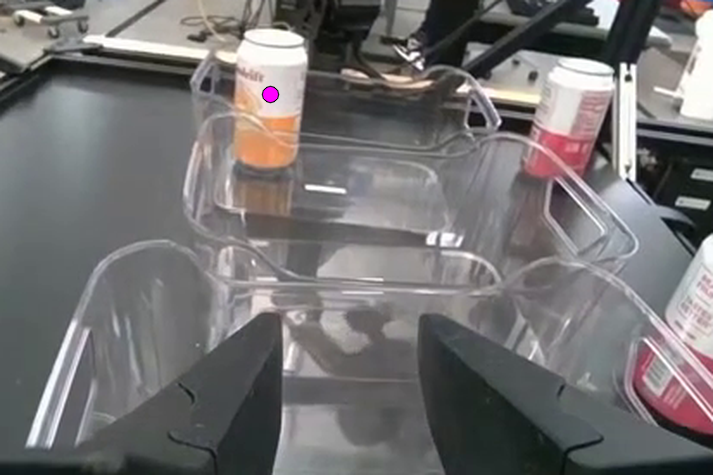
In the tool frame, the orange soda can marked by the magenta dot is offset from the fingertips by 4.4 centimetres left, 1.2 centimetres up and 42.8 centimetres forward.
